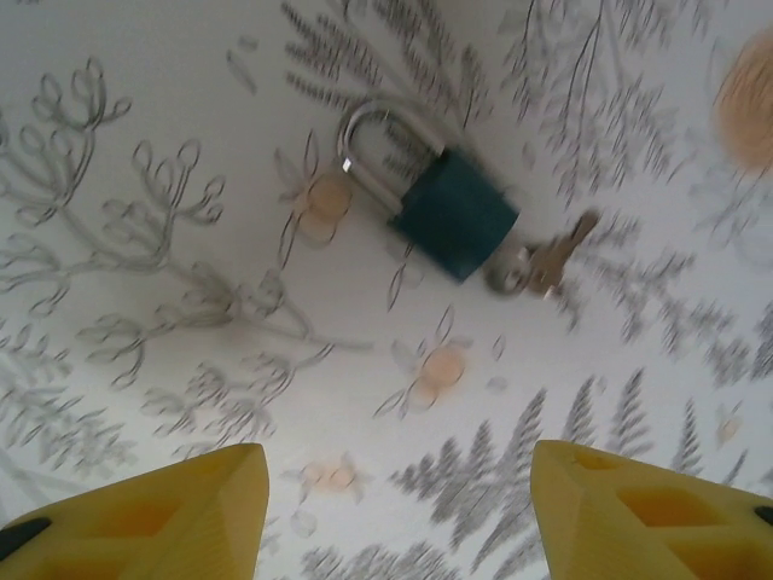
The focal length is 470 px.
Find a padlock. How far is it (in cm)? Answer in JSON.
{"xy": [452, 214], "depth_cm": 11.6}
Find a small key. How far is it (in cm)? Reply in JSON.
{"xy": [548, 260], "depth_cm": 13.7}
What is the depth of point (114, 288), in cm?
10.7
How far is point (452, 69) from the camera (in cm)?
11.5
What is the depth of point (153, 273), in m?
0.11
